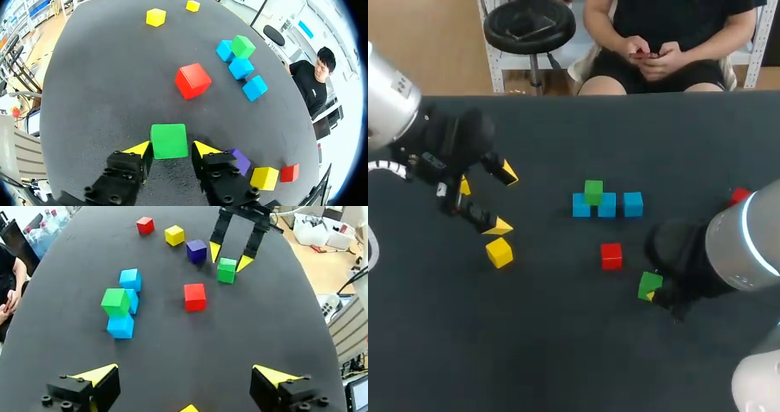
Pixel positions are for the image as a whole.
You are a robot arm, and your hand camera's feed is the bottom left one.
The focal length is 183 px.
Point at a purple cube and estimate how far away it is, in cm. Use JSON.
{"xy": [198, 251], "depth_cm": 33.0}
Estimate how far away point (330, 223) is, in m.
1.436
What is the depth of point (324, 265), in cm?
136.3
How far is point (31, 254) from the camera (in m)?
1.409
